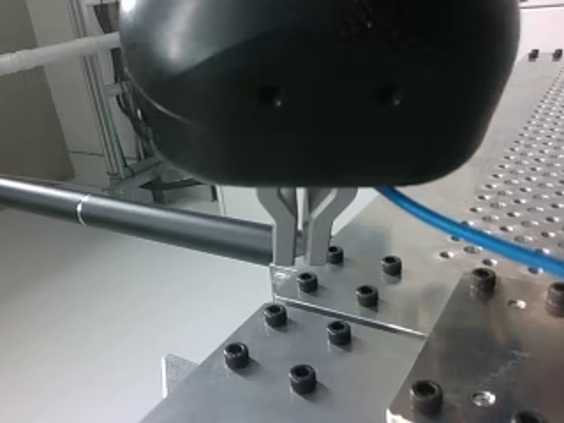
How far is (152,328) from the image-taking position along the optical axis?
1.38 metres

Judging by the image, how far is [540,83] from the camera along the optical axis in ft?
1.99

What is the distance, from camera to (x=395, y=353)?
205 millimetres

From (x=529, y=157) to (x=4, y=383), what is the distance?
49.66 inches

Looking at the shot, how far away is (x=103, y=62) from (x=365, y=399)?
1.93 meters

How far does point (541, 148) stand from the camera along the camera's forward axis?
0.41 meters

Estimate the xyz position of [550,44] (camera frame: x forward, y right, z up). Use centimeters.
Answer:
(117.6, 57.0, 35.3)

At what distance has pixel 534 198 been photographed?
0.33 meters

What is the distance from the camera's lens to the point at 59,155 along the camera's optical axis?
2.53m

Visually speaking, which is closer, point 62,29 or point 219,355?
point 219,355

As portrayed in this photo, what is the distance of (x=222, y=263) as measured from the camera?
5.488 feet

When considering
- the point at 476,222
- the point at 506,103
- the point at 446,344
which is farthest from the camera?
the point at 506,103

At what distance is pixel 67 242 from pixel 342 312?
187.6cm

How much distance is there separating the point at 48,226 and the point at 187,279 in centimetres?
81.4

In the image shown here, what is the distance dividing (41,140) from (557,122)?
7.869ft

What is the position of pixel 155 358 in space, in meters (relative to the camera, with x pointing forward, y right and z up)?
(1.264, -0.302, -0.353)

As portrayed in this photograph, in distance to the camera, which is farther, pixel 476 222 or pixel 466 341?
pixel 476 222

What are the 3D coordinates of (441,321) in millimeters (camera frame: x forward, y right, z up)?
(213, 63, -44)

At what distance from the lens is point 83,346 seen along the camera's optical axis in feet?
4.38

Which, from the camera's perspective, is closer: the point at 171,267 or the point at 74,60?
the point at 171,267

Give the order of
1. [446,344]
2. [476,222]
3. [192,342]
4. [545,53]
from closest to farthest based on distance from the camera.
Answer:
[446,344] < [476,222] < [545,53] < [192,342]

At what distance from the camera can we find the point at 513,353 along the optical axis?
0.19m

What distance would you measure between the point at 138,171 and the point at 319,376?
1.93 metres
